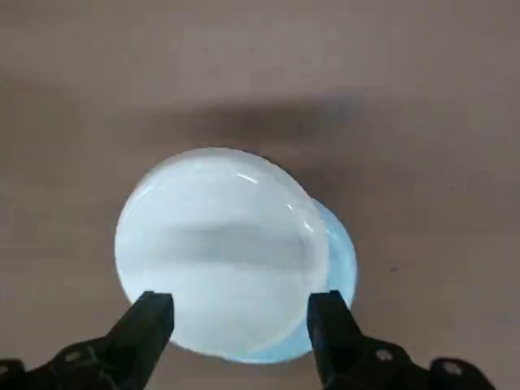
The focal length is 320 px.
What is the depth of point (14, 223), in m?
0.287
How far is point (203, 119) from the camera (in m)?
0.252
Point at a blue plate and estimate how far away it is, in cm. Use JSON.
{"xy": [342, 278], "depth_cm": 27.0}
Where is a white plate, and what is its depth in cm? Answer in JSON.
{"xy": [219, 231], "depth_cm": 23.5}
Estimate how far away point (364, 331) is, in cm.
31.9
